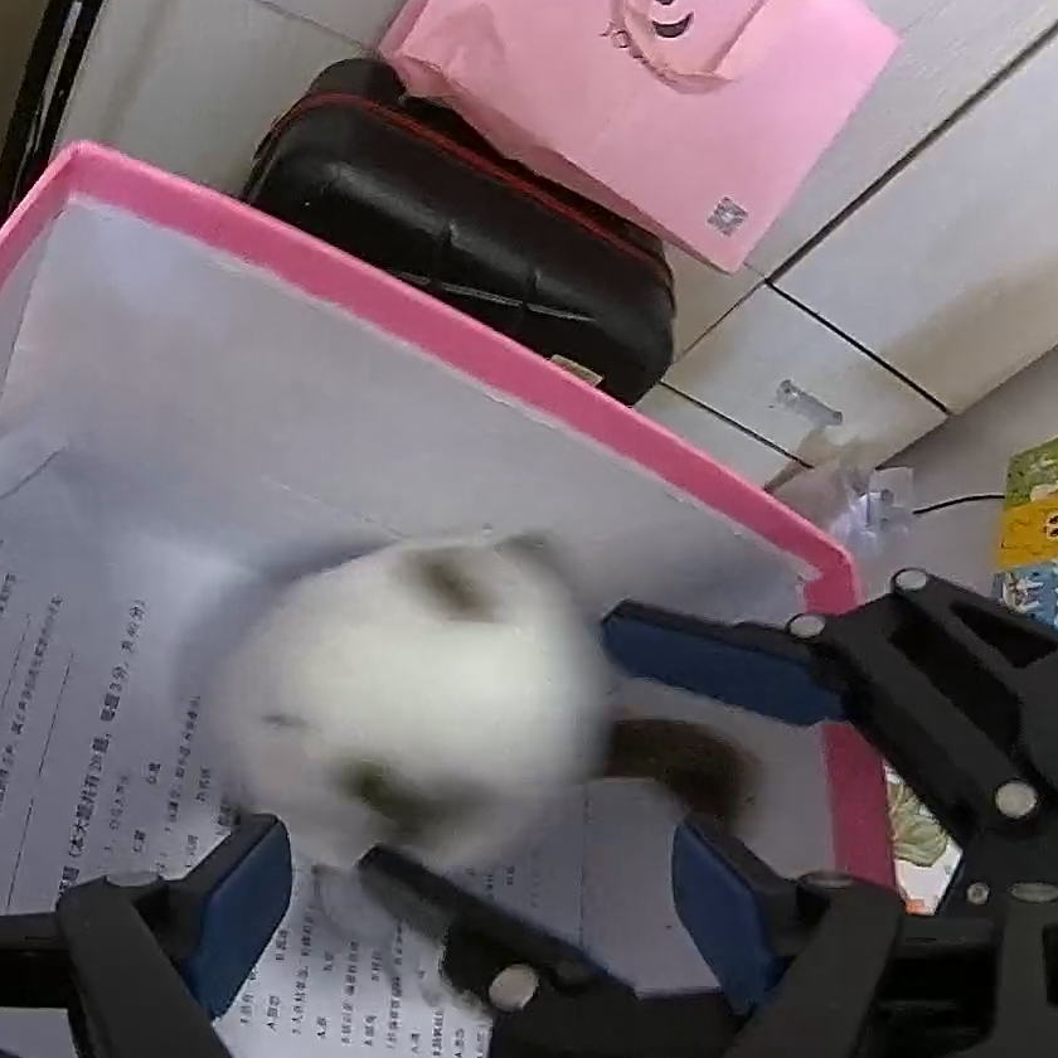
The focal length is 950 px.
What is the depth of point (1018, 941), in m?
0.079
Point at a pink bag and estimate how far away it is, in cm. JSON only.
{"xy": [653, 40], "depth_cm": 58.0}
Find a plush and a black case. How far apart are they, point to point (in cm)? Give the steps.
Plush: pixel (411, 695), depth ≈ 18.2 cm
Black case: pixel (462, 228), depth ≈ 63.7 cm
Difference in the image plane ≈ 29.3 cm
Depth difference = 63.7 - 18.2 = 45.5 cm
Straight-line distance = √(difference in the image plane² + depth difference²) = √(29.3² + 45.5²) = 54.1 cm
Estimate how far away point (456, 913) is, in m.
0.148
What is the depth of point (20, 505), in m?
0.216
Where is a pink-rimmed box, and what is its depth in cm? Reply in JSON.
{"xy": [275, 404], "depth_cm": 19.8}
